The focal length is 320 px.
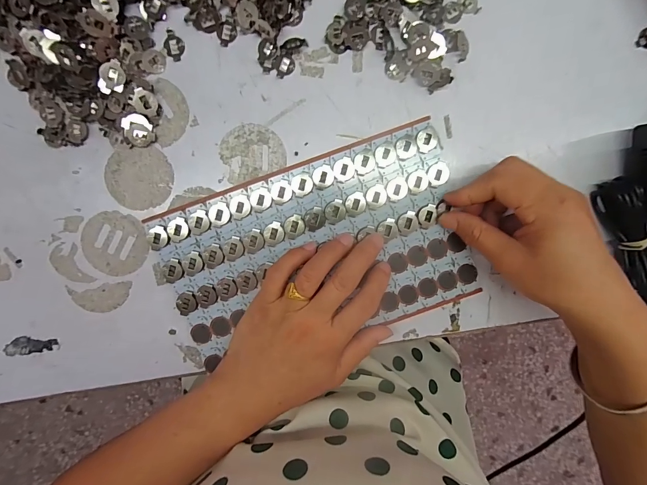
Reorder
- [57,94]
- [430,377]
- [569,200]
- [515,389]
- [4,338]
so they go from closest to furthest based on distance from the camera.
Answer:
1. [569,200]
2. [57,94]
3. [4,338]
4. [430,377]
5. [515,389]

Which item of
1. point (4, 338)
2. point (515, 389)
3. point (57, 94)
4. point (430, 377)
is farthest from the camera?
point (515, 389)

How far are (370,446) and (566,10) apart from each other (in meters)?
0.370

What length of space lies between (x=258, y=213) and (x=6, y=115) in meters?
0.206

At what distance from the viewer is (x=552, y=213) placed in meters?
0.210

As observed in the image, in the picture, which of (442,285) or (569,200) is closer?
(569,200)

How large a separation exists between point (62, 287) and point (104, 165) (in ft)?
0.358

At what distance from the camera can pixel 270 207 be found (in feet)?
0.882

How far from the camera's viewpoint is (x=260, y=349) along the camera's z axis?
0.808 ft

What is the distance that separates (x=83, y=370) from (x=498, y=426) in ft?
4.241

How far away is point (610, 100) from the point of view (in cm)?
27.3

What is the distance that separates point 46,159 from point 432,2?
330 millimetres

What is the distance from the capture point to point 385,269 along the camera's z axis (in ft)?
0.892

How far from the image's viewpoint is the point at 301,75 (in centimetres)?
26.1

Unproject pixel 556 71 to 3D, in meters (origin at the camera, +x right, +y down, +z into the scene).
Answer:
(0.194, -0.142, 0.269)

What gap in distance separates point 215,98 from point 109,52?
0.080m

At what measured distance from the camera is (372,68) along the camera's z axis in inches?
10.34

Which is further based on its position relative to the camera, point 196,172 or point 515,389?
point 515,389

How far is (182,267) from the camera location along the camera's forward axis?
27.0 cm

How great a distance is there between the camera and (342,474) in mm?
203

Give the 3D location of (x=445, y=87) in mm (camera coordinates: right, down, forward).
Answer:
(100, -127, 265)

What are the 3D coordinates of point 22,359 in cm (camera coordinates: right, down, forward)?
(-26.2, 10.2, 28.2)

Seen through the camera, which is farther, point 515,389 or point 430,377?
point 515,389
